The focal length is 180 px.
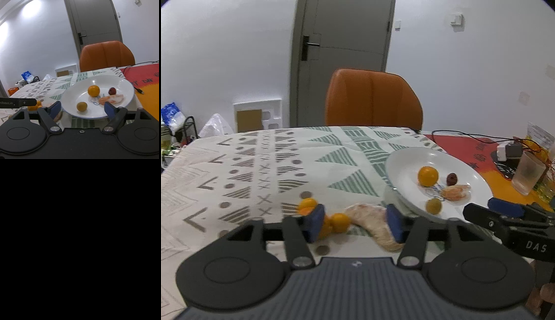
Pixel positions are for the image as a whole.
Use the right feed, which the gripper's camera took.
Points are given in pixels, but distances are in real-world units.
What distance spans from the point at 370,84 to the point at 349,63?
924 millimetres

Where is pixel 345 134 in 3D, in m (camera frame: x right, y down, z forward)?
(-0.030, -0.079, 0.473)

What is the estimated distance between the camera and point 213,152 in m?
0.328

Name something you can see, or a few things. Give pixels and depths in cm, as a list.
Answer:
- chair (373, 99): 78.6 cm

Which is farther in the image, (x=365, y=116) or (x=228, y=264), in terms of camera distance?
(x=365, y=116)

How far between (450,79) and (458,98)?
0.135 meters

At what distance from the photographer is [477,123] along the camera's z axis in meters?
0.811

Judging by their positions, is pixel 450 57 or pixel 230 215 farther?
pixel 450 57

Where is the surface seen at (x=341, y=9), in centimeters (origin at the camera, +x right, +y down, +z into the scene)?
(-12.8, -135.6, 117.6)

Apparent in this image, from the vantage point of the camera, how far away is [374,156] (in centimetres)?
38.3

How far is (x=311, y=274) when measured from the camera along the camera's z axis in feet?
0.168

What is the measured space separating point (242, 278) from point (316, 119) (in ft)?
5.673

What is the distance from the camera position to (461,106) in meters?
0.898

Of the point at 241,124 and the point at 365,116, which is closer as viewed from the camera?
the point at 365,116

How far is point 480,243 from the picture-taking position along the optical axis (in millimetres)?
60

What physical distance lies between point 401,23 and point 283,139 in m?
1.554

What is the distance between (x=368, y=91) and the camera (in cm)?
76.1

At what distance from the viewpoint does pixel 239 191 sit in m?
0.242
